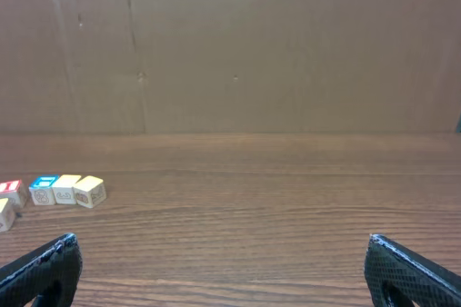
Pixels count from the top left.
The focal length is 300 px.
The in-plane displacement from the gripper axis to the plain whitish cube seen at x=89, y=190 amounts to 0.18m left and 0.15m down.
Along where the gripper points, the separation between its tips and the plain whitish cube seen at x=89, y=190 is 0.26m.
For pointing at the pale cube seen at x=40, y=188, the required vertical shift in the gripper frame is down.
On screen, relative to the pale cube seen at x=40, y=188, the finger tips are lower.
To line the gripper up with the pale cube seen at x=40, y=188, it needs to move 0.25m left.
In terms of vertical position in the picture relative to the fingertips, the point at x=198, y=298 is further down.
